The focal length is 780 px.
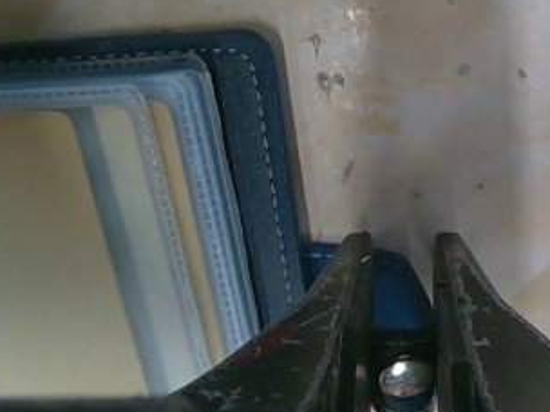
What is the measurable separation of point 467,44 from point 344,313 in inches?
2.17

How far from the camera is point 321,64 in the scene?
0.139 meters

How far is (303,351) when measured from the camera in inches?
3.58

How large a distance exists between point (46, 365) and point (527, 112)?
4.24 inches

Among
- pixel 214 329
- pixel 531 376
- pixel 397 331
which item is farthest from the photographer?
pixel 214 329

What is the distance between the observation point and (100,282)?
0.520ft

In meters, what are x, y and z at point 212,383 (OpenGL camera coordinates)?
(-0.006, -0.018, -0.083)

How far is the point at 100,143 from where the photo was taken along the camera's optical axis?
145 millimetres

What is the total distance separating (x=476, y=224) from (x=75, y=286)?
0.253 feet

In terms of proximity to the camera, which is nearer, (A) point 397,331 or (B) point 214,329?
(A) point 397,331

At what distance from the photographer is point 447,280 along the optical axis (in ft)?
0.374

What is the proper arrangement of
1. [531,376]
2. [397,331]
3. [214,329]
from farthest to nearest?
1. [214,329]
2. [397,331]
3. [531,376]

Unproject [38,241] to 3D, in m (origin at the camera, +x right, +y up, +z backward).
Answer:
(-0.043, -0.006, -0.157)

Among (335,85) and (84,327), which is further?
(84,327)

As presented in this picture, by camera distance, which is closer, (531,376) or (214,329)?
(531,376)

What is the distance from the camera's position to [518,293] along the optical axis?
149 millimetres

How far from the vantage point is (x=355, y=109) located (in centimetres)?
14.1

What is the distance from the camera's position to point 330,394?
0.081 metres

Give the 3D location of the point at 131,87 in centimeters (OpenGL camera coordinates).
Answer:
(-2.4, 2.0, -13.8)

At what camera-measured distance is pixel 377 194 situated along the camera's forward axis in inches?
5.81

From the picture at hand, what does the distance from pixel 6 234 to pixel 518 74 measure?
0.099 m
